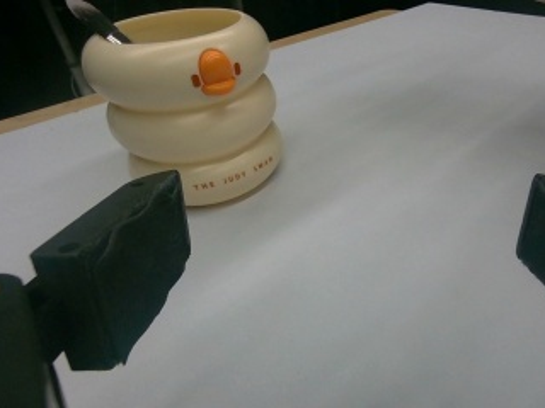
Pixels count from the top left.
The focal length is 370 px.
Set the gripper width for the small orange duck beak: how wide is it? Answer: 2.0 centimeters.
